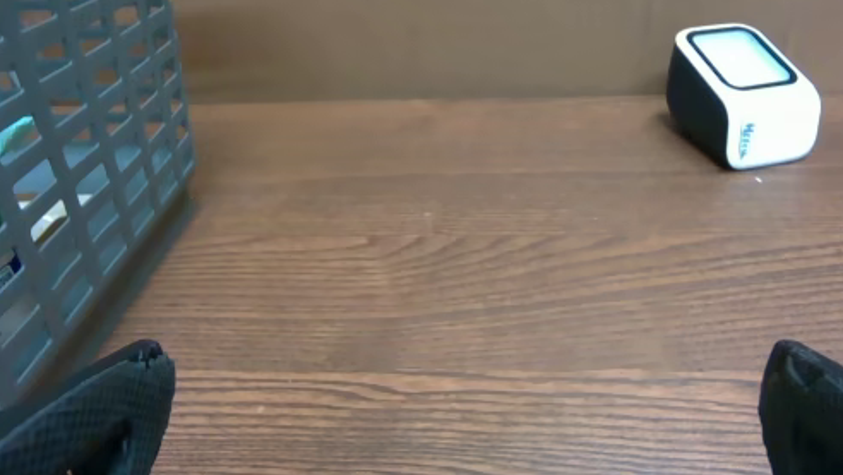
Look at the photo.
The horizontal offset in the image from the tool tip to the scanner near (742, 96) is 0.230 m right.
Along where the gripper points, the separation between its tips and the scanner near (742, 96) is 0.359 m.
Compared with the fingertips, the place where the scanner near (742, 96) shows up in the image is higher.
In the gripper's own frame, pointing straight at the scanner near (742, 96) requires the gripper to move down.
